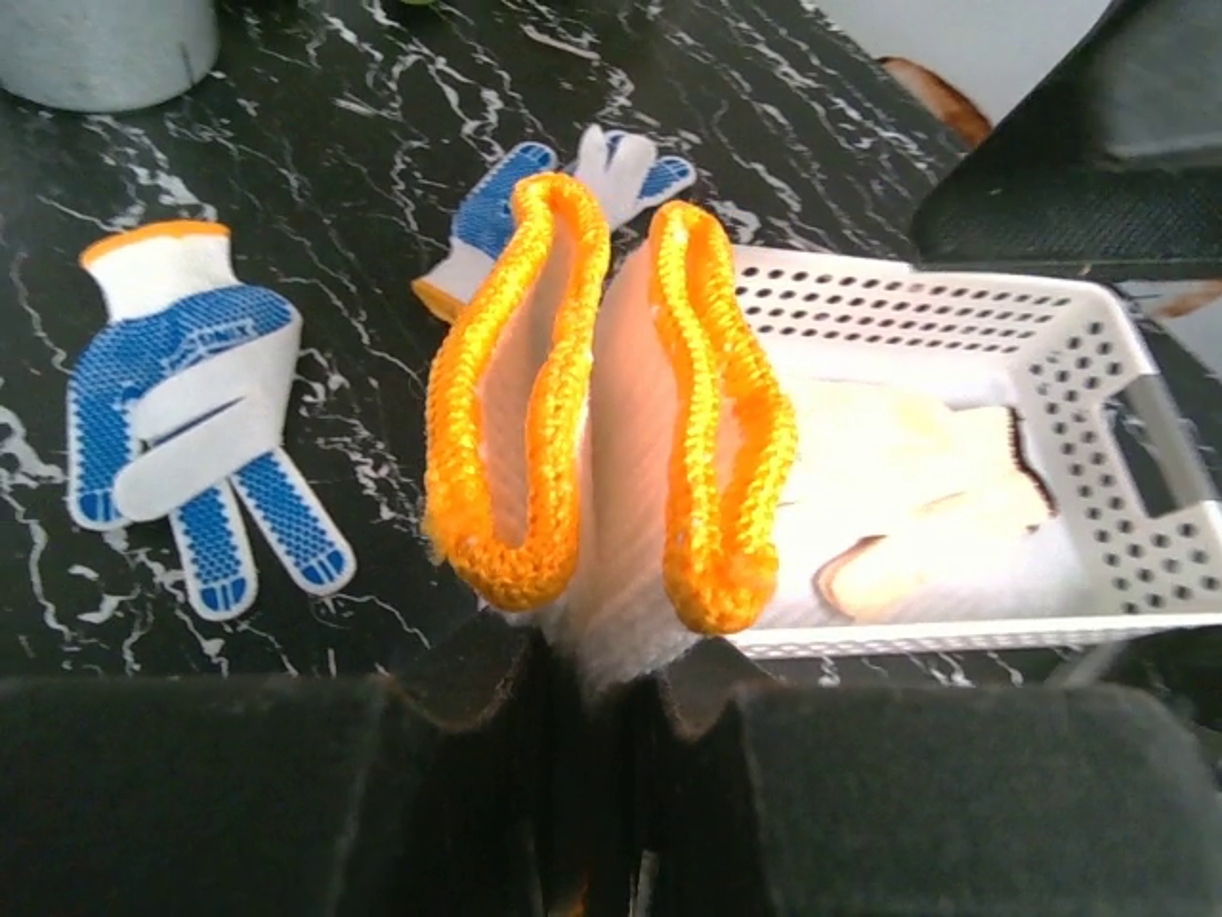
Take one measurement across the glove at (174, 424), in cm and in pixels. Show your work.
Physical size ≈ 10.2 cm
Edge pixels: (69, 448), (287, 400)
Size in pixels = √((287 - 69)² + (448 - 400)²) = 223 px
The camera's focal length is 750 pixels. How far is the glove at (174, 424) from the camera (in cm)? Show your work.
Depth = focal length × physical size / size in pixels = 750 × 10.2 / 223 = 34.3 cm
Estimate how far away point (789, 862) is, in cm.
3.0
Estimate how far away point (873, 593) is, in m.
0.400
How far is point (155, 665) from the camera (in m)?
0.323
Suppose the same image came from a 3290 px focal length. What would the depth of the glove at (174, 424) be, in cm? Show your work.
Depth = focal length × physical size / size in pixels = 3290 × 10.2 / 223 = 150.5 cm
